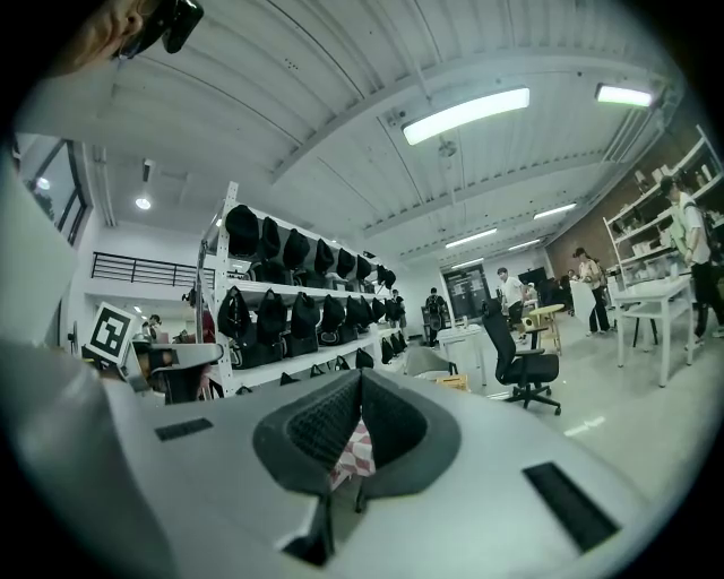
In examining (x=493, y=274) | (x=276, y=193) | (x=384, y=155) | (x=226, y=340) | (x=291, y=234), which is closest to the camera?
(x=226, y=340)

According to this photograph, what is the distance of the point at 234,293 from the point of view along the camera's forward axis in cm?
61.5

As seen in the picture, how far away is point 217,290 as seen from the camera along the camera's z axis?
583 millimetres

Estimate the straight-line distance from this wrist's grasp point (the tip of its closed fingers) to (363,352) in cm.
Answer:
124.2

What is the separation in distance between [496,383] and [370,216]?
3150mm

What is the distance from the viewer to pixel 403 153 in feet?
5.281

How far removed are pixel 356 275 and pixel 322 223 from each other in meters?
1.596

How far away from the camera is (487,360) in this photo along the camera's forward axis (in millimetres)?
2561

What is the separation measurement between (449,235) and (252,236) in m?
4.394

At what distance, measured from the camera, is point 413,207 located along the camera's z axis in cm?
268.2

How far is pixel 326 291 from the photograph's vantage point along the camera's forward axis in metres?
1.155

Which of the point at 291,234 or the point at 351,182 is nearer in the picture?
the point at 291,234

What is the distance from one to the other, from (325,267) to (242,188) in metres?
1.599

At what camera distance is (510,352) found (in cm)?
125.9

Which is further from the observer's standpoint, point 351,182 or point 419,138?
point 351,182

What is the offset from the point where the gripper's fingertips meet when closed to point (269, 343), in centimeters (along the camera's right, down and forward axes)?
(-41.3, 20.4, 60.4)

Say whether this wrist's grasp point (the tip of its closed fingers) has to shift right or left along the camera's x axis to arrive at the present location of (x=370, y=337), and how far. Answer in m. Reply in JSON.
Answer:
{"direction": "right", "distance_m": 0.092}

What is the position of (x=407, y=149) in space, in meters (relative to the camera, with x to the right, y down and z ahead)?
(0.520, -1.536, 1.564)

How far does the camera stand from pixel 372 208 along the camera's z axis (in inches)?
102.17

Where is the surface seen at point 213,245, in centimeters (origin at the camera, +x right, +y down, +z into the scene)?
(-106.5, -30.0, 98.6)

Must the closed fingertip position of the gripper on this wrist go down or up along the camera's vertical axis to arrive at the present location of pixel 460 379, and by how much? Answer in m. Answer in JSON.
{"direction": "down", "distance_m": 0.464}

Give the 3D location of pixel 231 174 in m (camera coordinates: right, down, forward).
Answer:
(-1.396, -1.215, 1.372)

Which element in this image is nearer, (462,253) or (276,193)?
(276,193)

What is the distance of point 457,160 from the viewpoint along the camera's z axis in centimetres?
170.4

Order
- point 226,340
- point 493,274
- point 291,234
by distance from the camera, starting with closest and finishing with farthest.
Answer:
point 226,340, point 291,234, point 493,274

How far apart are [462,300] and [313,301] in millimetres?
5091

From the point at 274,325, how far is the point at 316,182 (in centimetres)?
185.2
